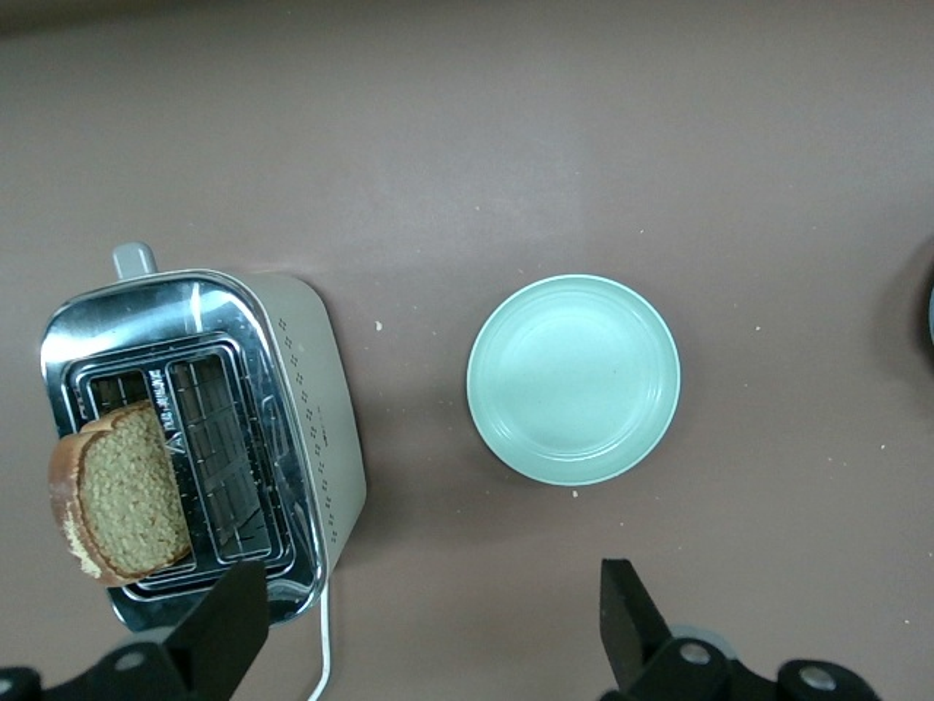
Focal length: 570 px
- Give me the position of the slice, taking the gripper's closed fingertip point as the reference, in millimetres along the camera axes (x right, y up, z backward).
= (-206, -33, -180)
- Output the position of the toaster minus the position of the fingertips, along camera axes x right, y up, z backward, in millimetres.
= (-142, 62, -194)
